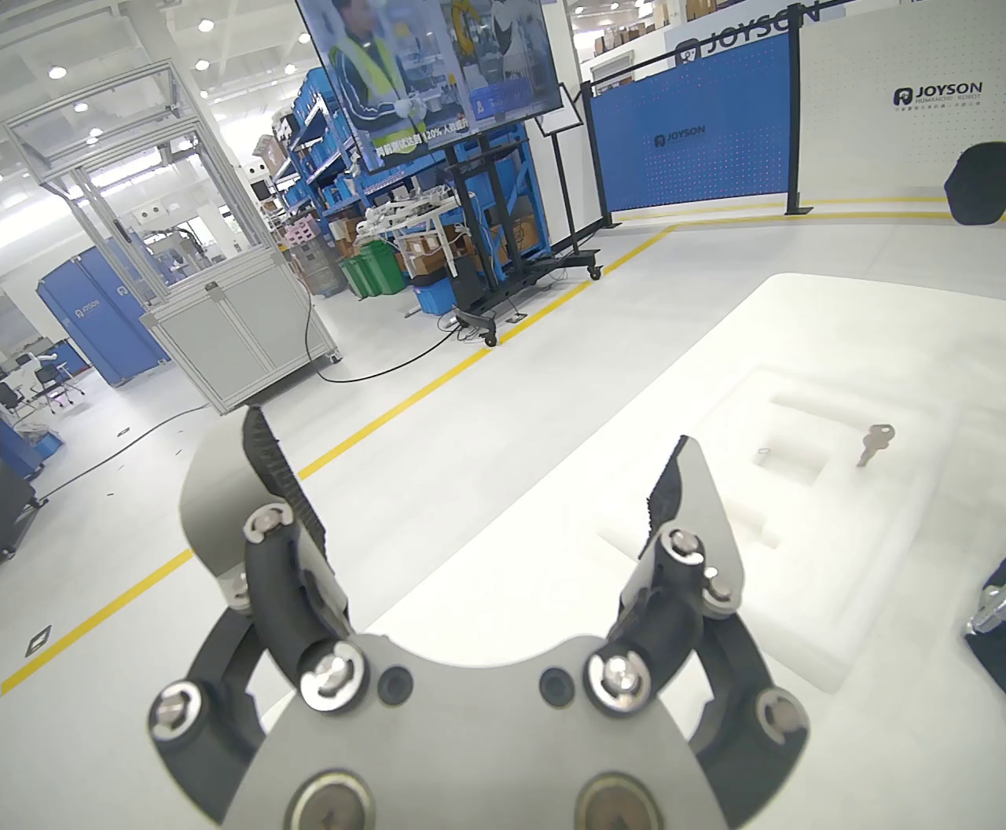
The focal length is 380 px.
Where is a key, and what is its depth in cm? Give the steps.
Position in the image: (873, 442)
Edges: (860, 467), (887, 424)
Apparent size = sqrt((887 - 860)^2 + (467 - 424)^2) = 51 px
True size ≈ 4.1 cm
Distance = focal length * true size / apparent size = 380 * 4.1 / 51 = 30.5 cm
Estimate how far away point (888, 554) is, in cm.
24.9
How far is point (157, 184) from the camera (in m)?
2.76
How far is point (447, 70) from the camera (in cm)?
180.1
